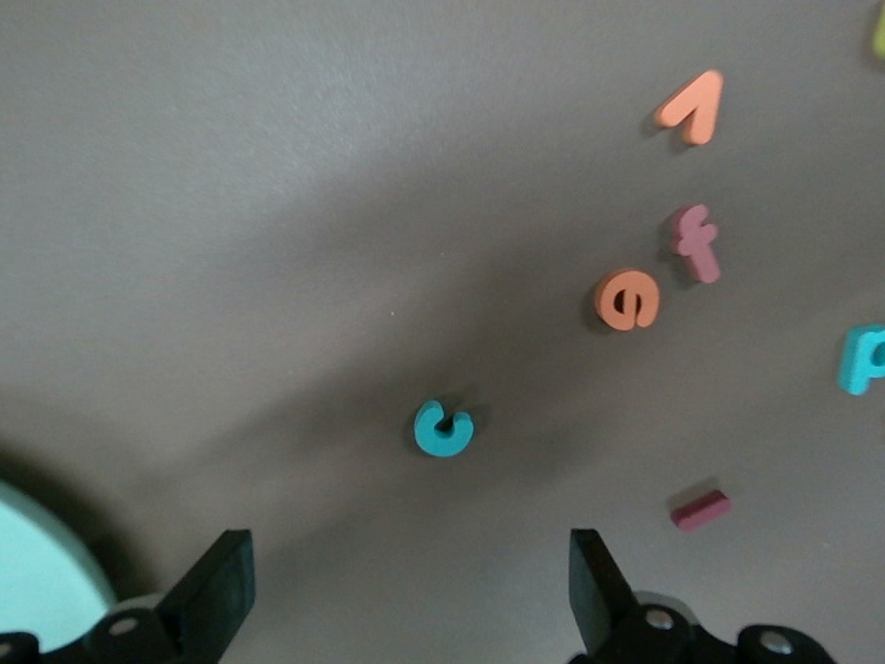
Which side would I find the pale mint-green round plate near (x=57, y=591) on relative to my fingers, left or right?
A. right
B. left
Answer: B
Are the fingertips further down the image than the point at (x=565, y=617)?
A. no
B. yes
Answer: A
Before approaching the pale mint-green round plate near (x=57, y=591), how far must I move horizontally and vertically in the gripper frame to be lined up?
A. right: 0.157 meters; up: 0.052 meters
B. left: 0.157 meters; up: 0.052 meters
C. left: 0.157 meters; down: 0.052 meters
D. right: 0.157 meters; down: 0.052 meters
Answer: C
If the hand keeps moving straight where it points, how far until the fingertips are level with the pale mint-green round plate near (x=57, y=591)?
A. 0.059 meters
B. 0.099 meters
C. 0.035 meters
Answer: A
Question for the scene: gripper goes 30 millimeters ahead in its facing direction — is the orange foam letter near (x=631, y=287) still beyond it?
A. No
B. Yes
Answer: B
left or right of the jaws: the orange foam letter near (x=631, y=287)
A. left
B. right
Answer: B
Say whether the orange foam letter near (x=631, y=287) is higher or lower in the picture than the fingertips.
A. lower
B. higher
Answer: B
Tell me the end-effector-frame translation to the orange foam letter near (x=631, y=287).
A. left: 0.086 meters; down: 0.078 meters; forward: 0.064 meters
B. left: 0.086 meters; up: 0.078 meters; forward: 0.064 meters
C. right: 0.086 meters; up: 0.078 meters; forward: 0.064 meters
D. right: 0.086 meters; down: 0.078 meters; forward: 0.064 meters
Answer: C
